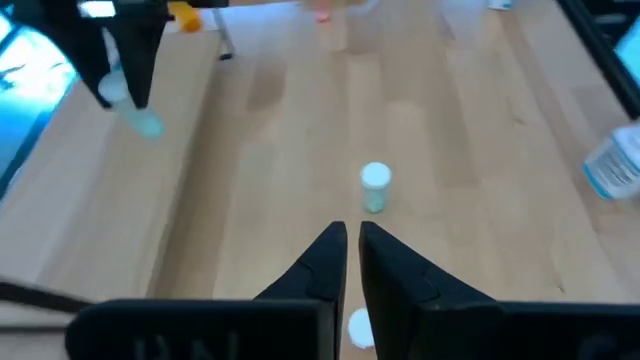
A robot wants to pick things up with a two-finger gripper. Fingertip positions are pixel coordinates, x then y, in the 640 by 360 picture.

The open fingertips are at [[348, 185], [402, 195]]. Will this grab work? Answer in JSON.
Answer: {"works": true}

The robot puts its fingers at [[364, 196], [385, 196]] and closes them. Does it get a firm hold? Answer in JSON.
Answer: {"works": false, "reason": "too_narrow"}

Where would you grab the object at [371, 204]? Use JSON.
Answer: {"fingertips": [[351, 188], [398, 192]]}

